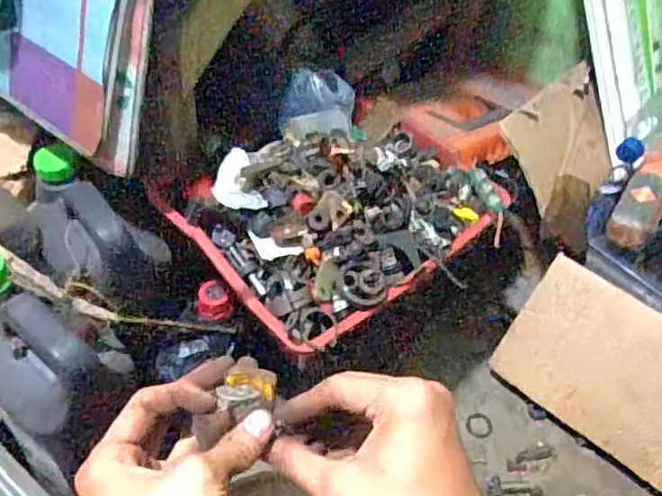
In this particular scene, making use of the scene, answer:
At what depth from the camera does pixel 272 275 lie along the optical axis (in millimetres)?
602

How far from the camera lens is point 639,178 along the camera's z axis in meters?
0.839

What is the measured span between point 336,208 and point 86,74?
0.255 metres

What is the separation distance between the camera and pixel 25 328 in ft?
1.830

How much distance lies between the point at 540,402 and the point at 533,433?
4.2cm

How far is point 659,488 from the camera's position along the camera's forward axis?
0.771m

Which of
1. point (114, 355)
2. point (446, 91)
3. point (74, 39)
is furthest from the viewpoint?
point (446, 91)

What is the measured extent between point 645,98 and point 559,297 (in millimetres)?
322

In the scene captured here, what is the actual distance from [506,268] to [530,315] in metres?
0.131

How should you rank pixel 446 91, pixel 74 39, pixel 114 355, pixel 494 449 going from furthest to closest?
pixel 446 91 > pixel 494 449 > pixel 114 355 > pixel 74 39

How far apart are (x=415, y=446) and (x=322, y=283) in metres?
0.316

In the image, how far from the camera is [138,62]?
53.9cm

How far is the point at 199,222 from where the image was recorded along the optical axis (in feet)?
2.113

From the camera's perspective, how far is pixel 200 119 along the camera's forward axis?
0.693 metres

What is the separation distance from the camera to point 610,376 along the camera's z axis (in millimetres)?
808

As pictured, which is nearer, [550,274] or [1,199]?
[1,199]

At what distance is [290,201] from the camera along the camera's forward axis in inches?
24.41

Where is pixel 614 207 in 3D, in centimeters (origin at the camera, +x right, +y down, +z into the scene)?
(37.6, -5.4, 83.2)

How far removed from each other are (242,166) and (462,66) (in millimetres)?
556

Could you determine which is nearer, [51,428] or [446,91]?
[51,428]

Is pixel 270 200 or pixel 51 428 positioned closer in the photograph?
pixel 51 428

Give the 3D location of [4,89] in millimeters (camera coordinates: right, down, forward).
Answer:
(-331, -161, 637)

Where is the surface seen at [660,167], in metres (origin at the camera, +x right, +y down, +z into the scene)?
(0.448, -0.109, 0.853)
